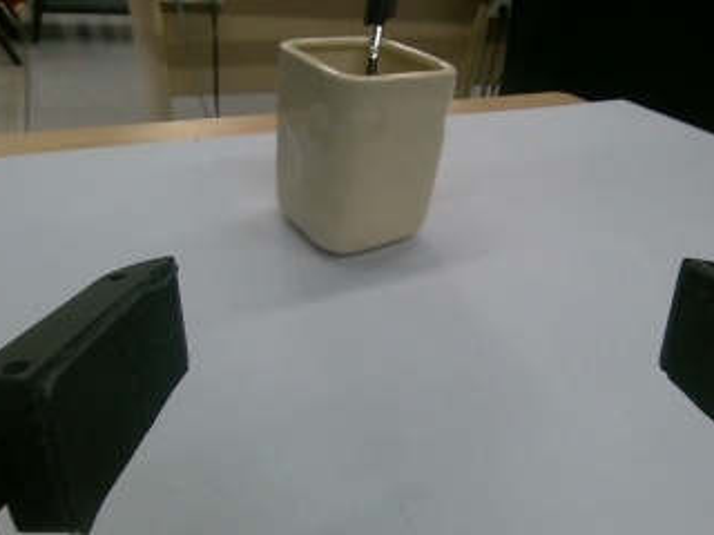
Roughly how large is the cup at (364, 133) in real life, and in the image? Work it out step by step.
Actual size ≈ 13.3 cm
Opposite edges: (362, 251), (367, 39)
Apparent size = √((367 − 362)² + (251 − 39)²) = 212 px
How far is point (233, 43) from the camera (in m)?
1.50
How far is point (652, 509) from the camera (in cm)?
18.5
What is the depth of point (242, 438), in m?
0.19
